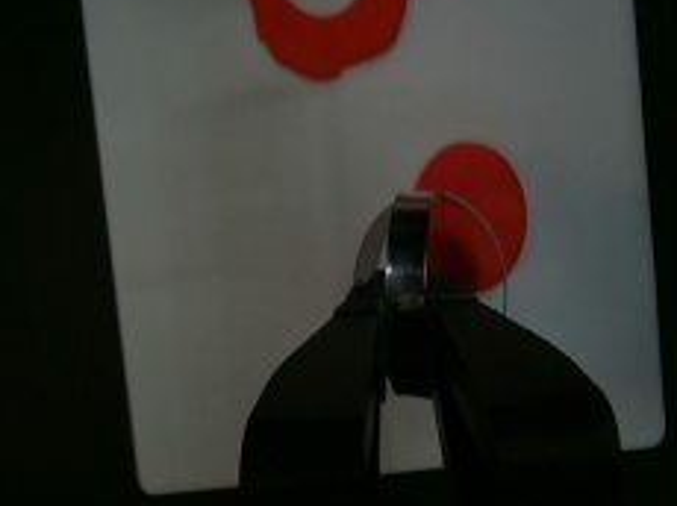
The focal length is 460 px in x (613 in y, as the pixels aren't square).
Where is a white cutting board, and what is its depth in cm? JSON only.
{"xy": [242, 192], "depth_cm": 23.5}
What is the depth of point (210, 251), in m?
0.239
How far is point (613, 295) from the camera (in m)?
0.214
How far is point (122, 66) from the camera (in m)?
0.240
